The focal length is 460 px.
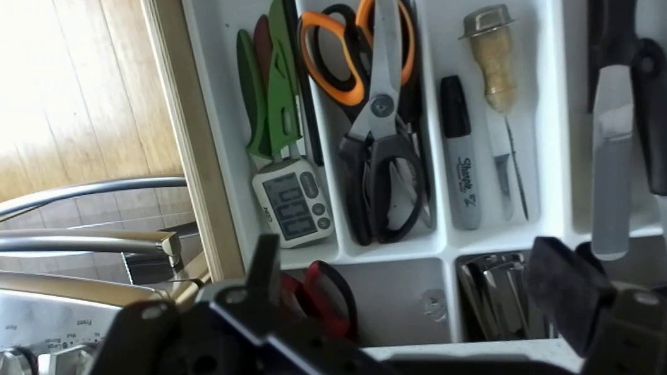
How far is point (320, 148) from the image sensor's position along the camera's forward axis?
1.425 ft

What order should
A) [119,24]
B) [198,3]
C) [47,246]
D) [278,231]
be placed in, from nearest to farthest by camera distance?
[198,3]
[278,231]
[47,246]
[119,24]

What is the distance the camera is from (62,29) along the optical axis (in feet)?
4.21

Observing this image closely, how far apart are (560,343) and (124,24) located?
1.31 m

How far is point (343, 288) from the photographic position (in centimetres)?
42.8

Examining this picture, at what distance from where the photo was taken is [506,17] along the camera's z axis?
0.38 m

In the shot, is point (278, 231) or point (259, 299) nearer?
point (259, 299)

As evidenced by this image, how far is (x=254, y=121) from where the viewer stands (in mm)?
457

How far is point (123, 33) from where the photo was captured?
1264 millimetres

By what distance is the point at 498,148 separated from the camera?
0.42m

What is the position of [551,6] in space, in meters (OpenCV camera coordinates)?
(0.166, -0.138, 0.367)

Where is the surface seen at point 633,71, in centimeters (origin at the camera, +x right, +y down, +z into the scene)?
(23.3, -9.0, 37.4)

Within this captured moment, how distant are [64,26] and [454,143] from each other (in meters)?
1.28

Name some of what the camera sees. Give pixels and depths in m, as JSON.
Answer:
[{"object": "red-and-black scissors", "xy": [313, 300], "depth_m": 0.441}]

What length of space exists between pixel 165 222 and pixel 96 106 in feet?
1.27

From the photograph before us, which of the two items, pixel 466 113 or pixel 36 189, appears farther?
pixel 36 189

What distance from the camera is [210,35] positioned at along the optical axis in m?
0.43

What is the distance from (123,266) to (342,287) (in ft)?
0.82
